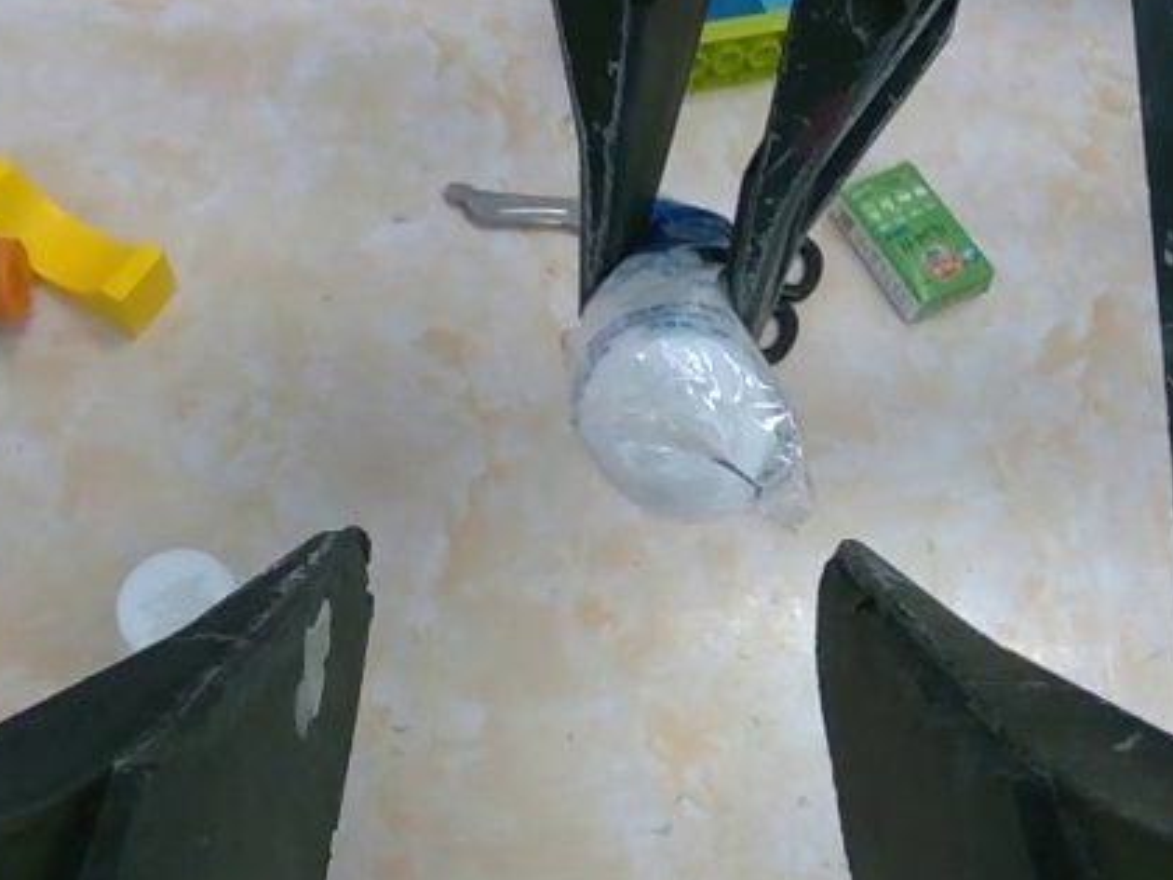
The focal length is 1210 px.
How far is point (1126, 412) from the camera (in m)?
0.461
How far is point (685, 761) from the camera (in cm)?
38.7
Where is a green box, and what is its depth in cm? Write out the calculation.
Location: (911, 241)
Edge pixels: (869, 271), (951, 213)
Apparent size = sqrt((951 - 869)^2 + (271 - 213)^2) = 100 px
Physical size: about 4.0 cm
Depth = focal length * physical size / apparent size = 1210 * 4.0 / 100 = 48.4 cm
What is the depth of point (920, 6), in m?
0.171
